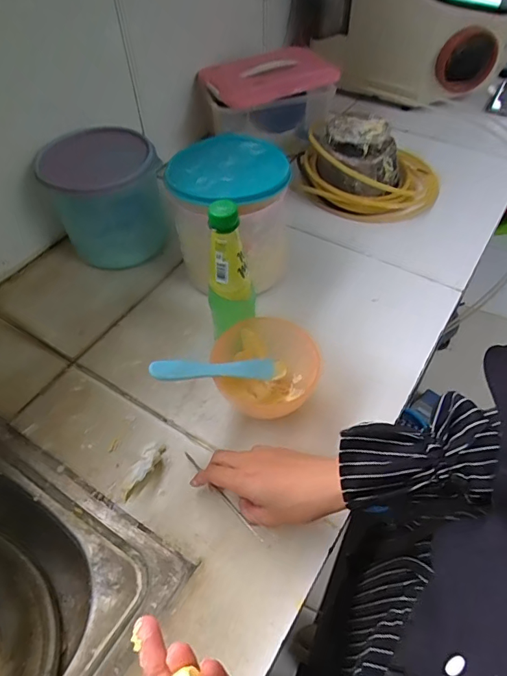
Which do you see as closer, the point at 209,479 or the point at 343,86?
the point at 209,479

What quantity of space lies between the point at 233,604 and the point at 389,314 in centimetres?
45.6

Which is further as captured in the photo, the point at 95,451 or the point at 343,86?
the point at 343,86

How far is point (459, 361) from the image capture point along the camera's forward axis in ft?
5.353

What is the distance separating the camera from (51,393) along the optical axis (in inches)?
22.70

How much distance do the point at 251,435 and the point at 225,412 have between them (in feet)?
0.137

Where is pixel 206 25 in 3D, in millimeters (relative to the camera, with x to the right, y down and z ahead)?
(-96, -636, 921)

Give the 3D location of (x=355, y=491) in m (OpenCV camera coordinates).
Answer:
(0.085, 0.128, 0.378)

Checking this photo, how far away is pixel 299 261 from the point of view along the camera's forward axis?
0.710m

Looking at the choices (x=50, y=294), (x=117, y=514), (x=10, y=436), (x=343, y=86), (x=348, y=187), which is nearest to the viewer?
(x=117, y=514)

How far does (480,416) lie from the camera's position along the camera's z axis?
1.212 ft

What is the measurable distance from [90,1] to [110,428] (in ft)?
1.930

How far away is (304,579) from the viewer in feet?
1.446

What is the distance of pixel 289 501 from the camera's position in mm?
399

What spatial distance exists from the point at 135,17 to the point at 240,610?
3.299 ft

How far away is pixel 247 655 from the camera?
15.91 inches

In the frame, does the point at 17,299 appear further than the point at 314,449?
Yes

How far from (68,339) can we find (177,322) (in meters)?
0.151

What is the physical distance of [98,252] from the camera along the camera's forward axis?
2.259 ft

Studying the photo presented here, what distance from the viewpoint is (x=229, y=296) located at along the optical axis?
0.505 m

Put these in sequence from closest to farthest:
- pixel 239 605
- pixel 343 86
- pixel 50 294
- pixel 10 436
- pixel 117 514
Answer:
pixel 239 605, pixel 117 514, pixel 10 436, pixel 50 294, pixel 343 86

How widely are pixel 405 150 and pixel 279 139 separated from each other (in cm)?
26.5

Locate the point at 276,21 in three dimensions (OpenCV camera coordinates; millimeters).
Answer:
(48, -654, 935)
